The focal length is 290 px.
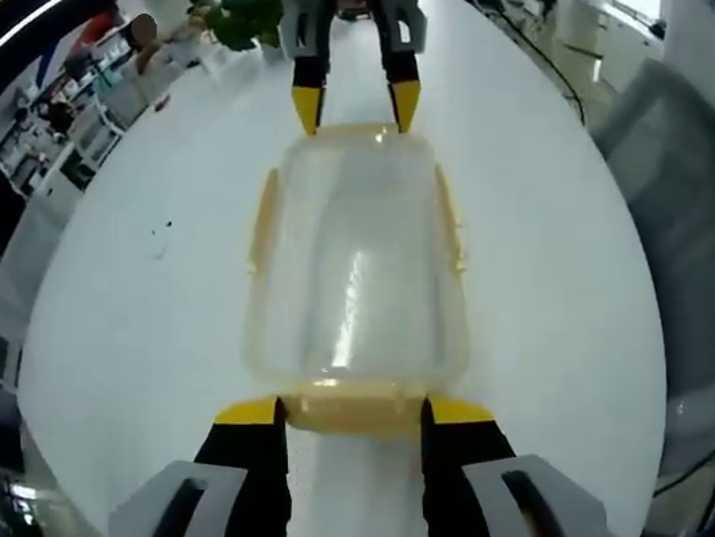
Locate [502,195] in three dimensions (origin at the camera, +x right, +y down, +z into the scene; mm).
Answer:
(145, -72, 255)

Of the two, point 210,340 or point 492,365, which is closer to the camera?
point 492,365

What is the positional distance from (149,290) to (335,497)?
1.019 ft

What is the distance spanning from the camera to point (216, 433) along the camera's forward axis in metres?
0.07

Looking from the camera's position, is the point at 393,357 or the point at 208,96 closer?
the point at 393,357

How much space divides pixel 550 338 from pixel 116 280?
529 mm

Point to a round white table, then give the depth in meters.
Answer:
[129, 303], 0.289 meters

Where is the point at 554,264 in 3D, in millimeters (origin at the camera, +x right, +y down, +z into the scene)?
(176, -3, 212)

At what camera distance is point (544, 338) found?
0.19m

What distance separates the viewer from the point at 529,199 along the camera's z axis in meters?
0.25

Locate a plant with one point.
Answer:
(237,6)

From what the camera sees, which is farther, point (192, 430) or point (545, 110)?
point (545, 110)

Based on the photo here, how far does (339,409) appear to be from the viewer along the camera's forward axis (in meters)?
0.11

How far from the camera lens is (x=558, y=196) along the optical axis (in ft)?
0.79

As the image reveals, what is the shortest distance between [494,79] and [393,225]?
37.3 centimetres

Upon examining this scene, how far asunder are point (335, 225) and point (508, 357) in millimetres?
170

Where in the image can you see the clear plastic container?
(356,263)

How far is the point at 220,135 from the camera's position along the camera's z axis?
41.9cm

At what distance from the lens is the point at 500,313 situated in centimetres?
20.6

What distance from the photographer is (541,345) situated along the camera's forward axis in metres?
0.19
